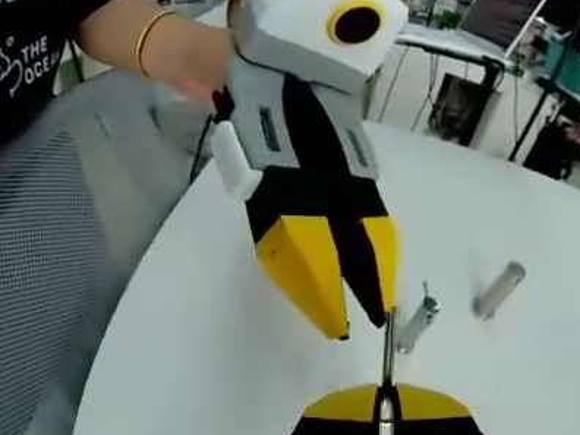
From the lens, the surface at (x=238, y=279) is about 269 mm away.
The depth of the surface at (x=273, y=166) is 119 mm.
The depth of the surface at (x=220, y=336) is 228 mm.
The surface at (x=475, y=368) is at a depth of 202 mm.
From the lens, the surface at (x=574, y=179) is about 1604 mm away.
In this photo, of the surface at (x=514, y=366) and the surface at (x=492, y=131), the more distant one is the surface at (x=492, y=131).
